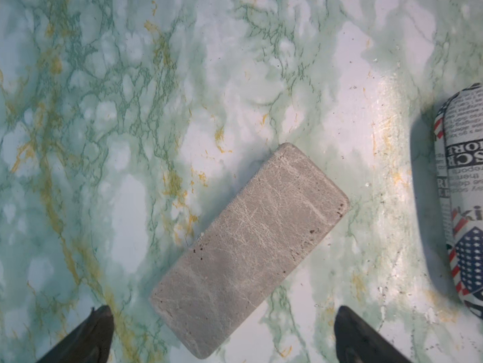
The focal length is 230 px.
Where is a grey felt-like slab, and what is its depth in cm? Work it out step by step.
Position in the image: (288, 206)
Opposite edges: (174, 332), (320, 170)
Span in the image = sqrt((320 - 174)^2 + (332 - 170)^2) = 218 px
Actual span ≈ 16.0 cm
Depth = focal length * actual span / span in the image = 230 * 16.0 / 218 = 16.9 cm
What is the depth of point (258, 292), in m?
0.169
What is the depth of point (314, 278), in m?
0.195
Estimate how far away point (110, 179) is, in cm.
21.9
